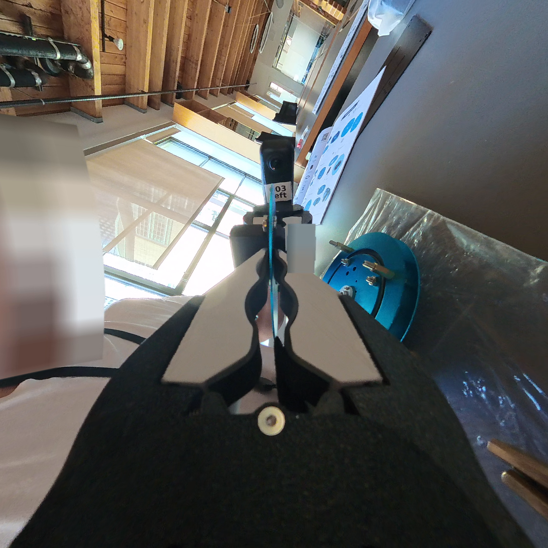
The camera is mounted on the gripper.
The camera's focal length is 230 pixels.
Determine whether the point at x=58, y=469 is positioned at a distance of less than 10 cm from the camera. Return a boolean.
false
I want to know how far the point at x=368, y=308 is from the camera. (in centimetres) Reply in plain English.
The estimated depth of the point at x=368, y=308 from the camera is 16.4 cm.
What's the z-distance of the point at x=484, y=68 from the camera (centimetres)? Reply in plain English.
The range from the camera to the point at x=484, y=68 is 18.1 cm.
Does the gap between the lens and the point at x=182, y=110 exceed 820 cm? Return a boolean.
false
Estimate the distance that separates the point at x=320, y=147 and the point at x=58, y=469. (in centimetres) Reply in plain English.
The point at x=320, y=147 and the point at x=58, y=469 are 73.4 cm apart.
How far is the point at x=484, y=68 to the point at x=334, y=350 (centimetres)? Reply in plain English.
The point at x=334, y=350 lies at a distance from the point at x=484, y=68 of about 26.1 cm.
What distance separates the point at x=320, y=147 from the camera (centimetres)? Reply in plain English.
Measured from the camera, the point at x=320, y=147 is 61.9 cm away.
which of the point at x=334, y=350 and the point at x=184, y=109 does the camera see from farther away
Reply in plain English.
Of the pair the point at x=334, y=350 and the point at x=184, y=109, the one farther out is the point at x=184, y=109.
